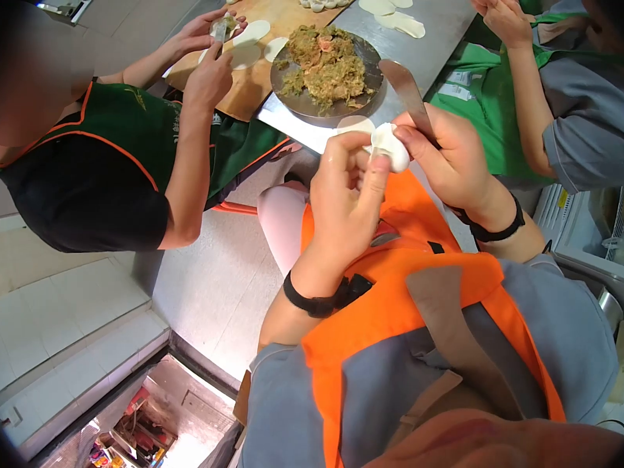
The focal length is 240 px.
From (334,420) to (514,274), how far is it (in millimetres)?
217

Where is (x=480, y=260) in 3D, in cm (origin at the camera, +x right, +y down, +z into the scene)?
(18.7, 2.8, 21.7)

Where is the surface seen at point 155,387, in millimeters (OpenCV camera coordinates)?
(-1496, 1426, 1550)

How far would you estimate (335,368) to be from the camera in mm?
201

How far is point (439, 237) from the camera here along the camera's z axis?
18.46 inches

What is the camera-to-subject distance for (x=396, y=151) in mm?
187

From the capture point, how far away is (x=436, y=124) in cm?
15.7

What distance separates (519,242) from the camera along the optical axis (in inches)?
8.62

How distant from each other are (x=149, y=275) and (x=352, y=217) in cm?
154.1

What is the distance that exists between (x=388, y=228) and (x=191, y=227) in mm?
398

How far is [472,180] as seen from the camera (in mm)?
166

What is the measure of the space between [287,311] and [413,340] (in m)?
0.164

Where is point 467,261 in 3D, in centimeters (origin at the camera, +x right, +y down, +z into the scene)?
(17.9, 3.0, 23.3)

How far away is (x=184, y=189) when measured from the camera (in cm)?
36.3

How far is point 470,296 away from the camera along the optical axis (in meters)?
0.204

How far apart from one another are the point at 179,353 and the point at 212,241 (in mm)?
915

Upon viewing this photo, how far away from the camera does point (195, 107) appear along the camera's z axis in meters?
0.335
